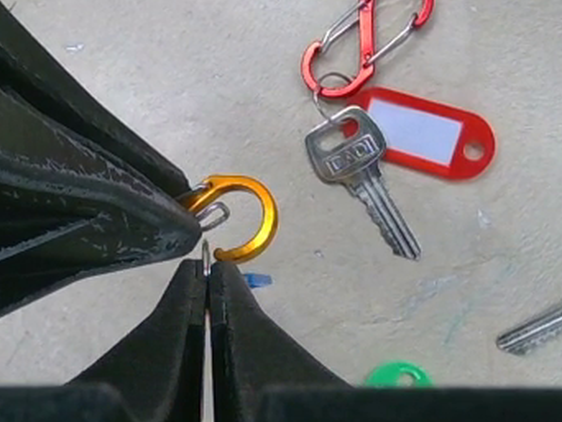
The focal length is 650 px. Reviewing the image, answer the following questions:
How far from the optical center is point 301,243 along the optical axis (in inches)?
8.59

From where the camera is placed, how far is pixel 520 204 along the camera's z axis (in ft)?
0.691

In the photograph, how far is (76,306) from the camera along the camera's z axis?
0.226 meters

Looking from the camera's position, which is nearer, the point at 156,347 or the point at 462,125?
the point at 156,347

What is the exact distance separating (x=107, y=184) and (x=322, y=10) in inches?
5.29

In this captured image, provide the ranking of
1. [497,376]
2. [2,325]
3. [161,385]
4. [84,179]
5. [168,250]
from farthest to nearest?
[2,325], [497,376], [168,250], [84,179], [161,385]

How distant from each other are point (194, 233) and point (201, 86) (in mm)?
92

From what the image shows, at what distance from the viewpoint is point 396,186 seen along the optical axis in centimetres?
21.6

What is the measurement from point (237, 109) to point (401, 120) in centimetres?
5.5

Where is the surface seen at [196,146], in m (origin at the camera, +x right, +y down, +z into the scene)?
(-0.030, -0.022, 0.225)

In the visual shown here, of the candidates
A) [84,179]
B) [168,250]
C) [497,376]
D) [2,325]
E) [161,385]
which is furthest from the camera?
[2,325]

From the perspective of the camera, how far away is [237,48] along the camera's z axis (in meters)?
0.225

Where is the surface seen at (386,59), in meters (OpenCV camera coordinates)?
(0.035, -0.050, 0.219)

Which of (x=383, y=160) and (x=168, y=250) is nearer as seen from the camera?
(x=168, y=250)

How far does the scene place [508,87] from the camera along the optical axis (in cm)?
21.3

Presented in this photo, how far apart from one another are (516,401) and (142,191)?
0.101 metres

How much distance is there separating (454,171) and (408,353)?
0.197ft

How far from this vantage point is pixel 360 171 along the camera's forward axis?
0.215 m

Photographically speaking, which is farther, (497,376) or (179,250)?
(497,376)

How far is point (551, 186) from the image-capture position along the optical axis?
0.210 metres

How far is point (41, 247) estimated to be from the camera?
0.126 meters

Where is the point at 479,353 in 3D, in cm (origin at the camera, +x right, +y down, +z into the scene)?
(6.1, 4.5, 20.9)

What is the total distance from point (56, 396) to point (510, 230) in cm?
19.6
